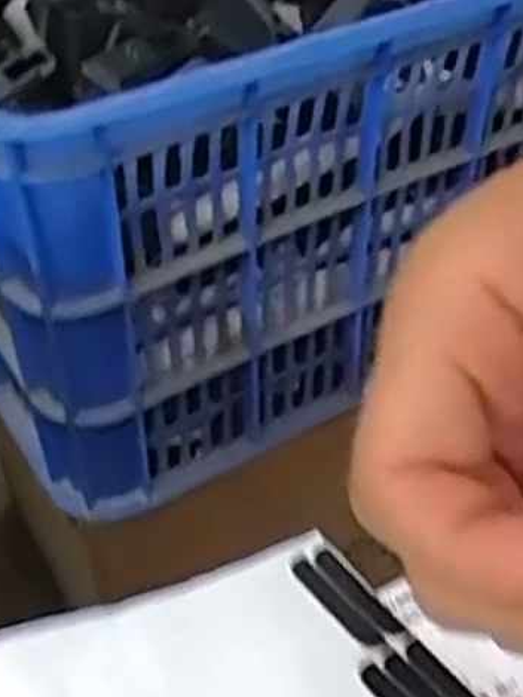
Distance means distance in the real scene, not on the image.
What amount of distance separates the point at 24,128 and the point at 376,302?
0.286 m

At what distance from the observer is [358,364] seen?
2.405 feet

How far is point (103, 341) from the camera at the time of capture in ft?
1.939

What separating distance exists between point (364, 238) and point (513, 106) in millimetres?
121

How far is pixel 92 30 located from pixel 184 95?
0.419 feet

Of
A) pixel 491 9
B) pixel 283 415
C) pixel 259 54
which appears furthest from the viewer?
pixel 283 415

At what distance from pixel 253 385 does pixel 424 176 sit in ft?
0.563

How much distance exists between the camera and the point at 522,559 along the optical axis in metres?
0.159

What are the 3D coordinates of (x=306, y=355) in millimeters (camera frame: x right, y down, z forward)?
(30, 5, 708)

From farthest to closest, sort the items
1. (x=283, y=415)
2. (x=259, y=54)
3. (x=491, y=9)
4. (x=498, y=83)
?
(x=283, y=415) > (x=498, y=83) > (x=491, y=9) > (x=259, y=54)

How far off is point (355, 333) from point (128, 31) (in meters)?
0.239

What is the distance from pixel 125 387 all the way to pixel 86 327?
0.061 meters

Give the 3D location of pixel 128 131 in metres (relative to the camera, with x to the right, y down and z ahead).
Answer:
(-0.060, -0.099, 0.499)

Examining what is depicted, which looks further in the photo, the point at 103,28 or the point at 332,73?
the point at 103,28

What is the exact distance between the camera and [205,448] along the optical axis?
0.705 meters

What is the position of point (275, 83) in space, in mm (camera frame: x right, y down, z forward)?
(7, -129, 532)

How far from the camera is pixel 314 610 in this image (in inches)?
12.00

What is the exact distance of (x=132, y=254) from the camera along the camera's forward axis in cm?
56.5

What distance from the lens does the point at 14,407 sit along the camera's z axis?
75.3 centimetres

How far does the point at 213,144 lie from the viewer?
54.8 centimetres

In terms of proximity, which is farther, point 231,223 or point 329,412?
point 329,412

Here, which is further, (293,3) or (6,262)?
(293,3)

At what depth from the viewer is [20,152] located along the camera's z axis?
0.479 m
